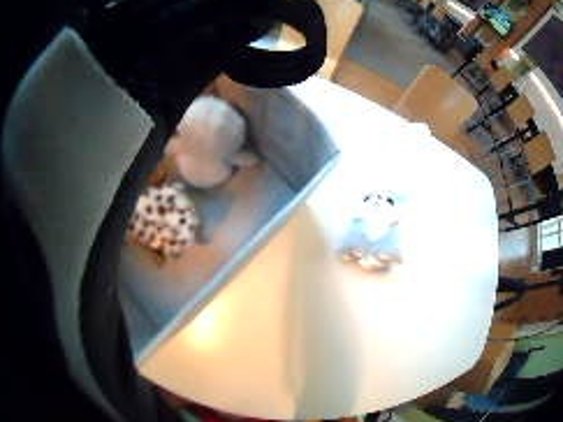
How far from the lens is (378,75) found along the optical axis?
1.482 meters

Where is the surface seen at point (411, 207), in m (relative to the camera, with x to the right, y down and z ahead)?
(0.282, -0.004, 0.318)

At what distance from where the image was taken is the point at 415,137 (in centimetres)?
37.3

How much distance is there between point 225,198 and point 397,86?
228.3cm

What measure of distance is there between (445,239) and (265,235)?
17.26 inches

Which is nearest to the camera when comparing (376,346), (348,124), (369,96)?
(376,346)

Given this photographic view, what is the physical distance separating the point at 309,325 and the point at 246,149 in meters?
0.328

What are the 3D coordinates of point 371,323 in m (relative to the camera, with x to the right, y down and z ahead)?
(0.155, 0.211, 0.259)

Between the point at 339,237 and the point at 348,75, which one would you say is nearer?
the point at 339,237

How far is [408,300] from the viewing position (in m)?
0.270

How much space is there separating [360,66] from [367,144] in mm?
2118

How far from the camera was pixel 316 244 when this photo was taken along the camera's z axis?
297 mm

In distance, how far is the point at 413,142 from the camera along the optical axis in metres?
0.368

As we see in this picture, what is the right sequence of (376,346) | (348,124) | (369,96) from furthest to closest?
(369,96) > (348,124) > (376,346)

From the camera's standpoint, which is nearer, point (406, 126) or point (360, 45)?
point (406, 126)

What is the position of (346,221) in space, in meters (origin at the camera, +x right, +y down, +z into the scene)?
(0.118, 0.020, 0.306)

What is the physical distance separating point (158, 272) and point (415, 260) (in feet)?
1.606

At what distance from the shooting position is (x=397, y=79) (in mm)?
1515

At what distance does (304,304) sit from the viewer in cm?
26.8

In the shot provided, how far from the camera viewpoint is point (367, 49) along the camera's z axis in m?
1.477

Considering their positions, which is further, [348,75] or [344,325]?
[348,75]

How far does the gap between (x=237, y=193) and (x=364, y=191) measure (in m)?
0.244

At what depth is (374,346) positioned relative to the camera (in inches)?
9.71
